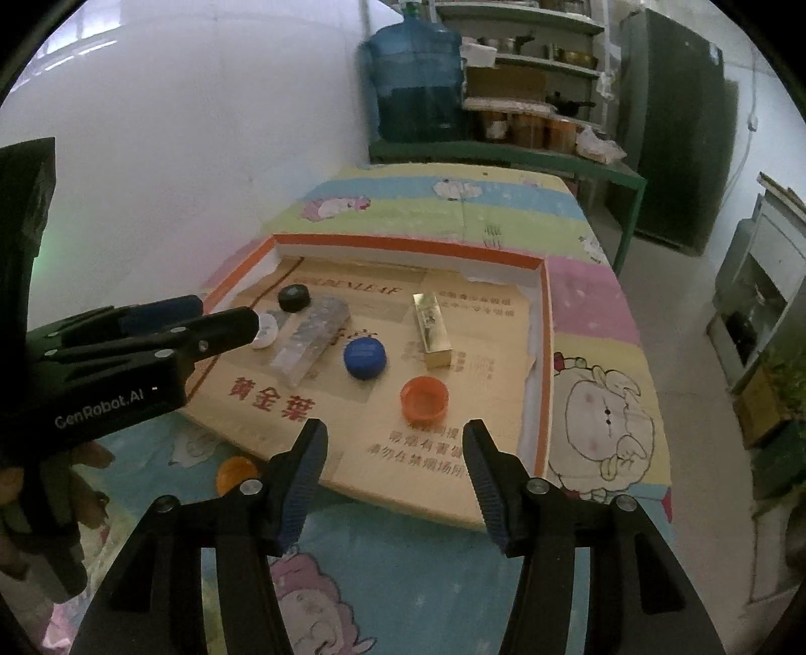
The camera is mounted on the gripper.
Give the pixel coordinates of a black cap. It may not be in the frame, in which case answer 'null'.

(x=293, y=298)

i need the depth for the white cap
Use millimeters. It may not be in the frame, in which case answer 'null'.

247 mm

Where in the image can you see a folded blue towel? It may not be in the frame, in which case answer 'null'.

null

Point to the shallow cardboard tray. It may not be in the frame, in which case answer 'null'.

(x=403, y=248)

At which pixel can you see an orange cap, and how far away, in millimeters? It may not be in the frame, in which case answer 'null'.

(x=424, y=398), 194 mm

